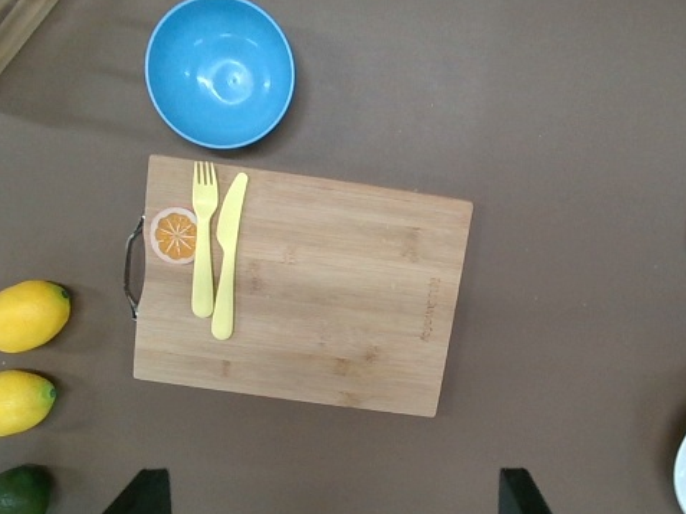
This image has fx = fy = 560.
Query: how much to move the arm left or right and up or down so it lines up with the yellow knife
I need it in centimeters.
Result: 13.6 cm to the left, 6.9 cm up
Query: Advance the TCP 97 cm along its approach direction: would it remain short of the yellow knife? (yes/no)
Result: no
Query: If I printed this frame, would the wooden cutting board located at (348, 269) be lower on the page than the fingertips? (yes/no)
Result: no
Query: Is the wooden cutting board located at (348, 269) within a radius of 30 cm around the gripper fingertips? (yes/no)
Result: no
